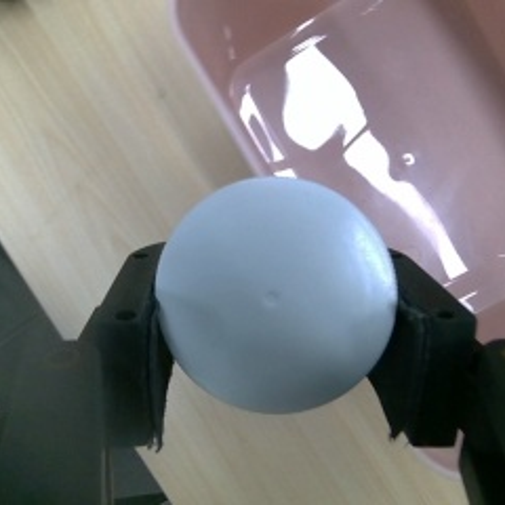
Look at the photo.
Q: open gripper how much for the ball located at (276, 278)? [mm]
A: Something like 43 millimeters.
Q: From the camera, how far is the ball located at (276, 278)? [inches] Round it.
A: Estimated at 3 inches.
